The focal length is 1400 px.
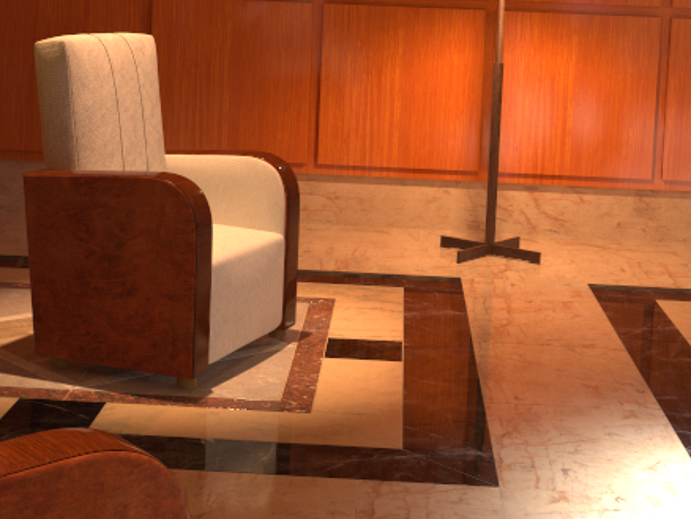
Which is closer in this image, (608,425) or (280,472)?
(280,472)

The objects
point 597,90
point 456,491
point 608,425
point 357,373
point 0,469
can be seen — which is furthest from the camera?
point 597,90

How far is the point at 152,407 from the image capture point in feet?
12.6

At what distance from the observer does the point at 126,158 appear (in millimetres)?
4265

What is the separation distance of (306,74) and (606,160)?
145 centimetres

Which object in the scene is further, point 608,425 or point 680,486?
point 608,425

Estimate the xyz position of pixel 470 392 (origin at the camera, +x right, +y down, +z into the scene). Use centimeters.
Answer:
(36, 38, 409)

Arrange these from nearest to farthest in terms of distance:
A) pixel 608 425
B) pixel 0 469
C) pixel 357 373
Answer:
pixel 0 469 → pixel 608 425 → pixel 357 373

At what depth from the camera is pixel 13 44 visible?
648 cm

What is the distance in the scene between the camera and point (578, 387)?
4.18 metres

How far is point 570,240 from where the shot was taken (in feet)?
21.3

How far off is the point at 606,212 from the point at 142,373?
309 cm

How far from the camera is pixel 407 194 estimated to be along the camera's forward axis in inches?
260

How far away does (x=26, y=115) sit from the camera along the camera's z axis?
6.55m

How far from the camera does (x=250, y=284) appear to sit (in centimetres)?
420

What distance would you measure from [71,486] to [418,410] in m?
2.27

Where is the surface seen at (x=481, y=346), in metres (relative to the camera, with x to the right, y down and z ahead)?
(0.44, 0.28, 4.59)

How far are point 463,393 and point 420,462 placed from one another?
61 cm

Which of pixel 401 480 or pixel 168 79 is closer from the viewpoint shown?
pixel 401 480

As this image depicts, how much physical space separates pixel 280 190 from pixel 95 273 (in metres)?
0.71

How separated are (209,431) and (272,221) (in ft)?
3.20

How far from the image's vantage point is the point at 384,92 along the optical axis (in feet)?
21.2

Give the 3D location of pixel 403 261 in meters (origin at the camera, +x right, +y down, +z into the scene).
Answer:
(0.24, 0.00, 5.87)
